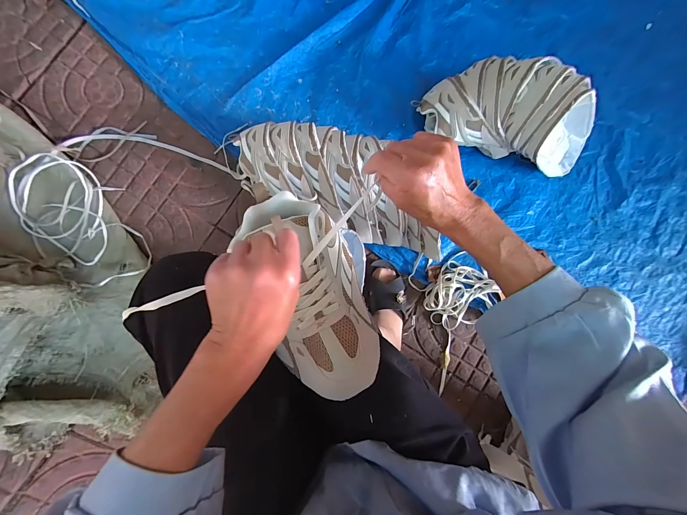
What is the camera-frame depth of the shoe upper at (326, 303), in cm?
35.2
